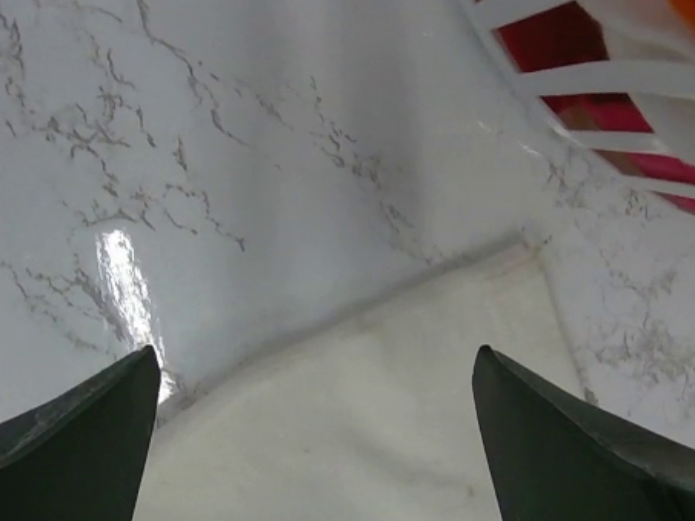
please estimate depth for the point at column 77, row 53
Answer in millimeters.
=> 179mm
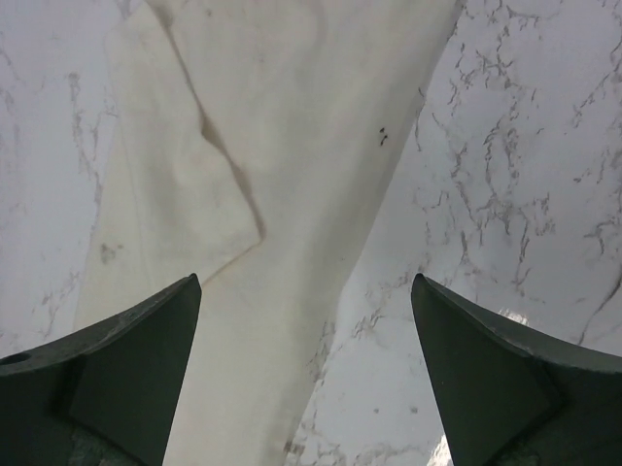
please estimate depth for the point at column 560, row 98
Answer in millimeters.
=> 182mm
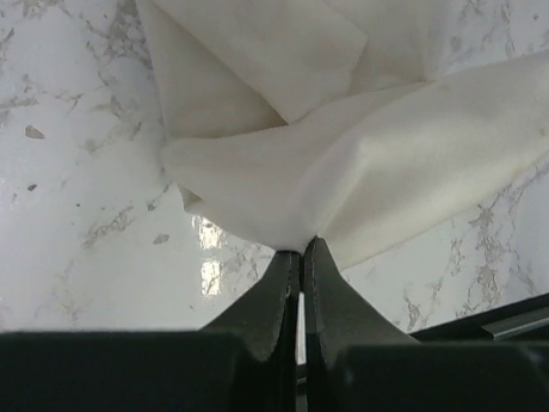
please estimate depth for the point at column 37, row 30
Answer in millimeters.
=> 265mm
